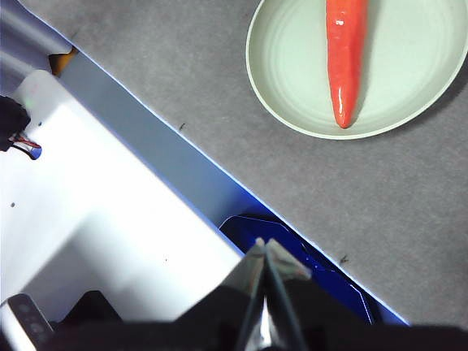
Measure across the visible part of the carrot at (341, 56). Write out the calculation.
True size ≈ 3.0 cm
Edges: (327, 56), (361, 57)
Size in pixels = √((361 - 327)² + (57 - 56)²) = 34 px
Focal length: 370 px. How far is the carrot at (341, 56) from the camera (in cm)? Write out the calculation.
Depth = focal length · true size / size in pixels = 370 · 3.0 / 34 = 32.6 cm
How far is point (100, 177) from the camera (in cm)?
41.2
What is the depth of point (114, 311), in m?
0.375
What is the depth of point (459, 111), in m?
0.310
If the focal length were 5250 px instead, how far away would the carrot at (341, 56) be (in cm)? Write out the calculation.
Depth = focal length · true size / size in pixels = 5250 · 3.0 / 34 = 463.2 cm
